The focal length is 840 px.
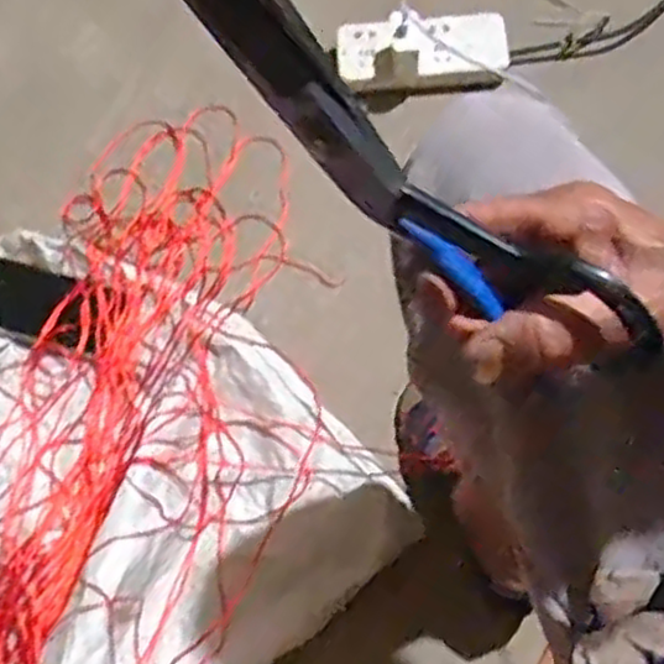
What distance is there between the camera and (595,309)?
28.3 centimetres

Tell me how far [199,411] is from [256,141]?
315mm

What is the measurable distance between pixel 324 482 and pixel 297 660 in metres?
0.163

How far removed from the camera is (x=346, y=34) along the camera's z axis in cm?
97.7

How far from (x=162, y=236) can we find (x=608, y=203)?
0.689 m

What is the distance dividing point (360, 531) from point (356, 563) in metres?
0.030

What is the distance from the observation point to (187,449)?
813 mm

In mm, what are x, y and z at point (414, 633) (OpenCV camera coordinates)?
(79, 286, 791)

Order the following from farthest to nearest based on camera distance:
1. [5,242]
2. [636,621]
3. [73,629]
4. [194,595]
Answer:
[5,242] → [194,595] → [73,629] → [636,621]

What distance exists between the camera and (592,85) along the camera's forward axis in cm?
102.6

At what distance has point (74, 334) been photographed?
0.879 m

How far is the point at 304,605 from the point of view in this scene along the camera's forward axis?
78.7cm

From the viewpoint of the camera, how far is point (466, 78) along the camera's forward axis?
0.943 m

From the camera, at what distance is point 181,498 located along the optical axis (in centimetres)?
80.7

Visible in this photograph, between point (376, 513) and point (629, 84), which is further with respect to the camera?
point (629, 84)

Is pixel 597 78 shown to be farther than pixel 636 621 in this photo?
Yes

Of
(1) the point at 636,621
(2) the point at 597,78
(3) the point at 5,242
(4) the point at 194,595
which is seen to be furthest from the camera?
(2) the point at 597,78

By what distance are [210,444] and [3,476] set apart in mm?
203

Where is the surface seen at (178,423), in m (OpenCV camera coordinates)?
(-0.146, 0.088, 0.817)

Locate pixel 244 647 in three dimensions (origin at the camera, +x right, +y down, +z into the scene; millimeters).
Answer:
(-79, 285, 763)

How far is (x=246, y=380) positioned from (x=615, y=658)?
1.696ft

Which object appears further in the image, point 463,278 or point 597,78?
point 597,78

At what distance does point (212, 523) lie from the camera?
808 mm
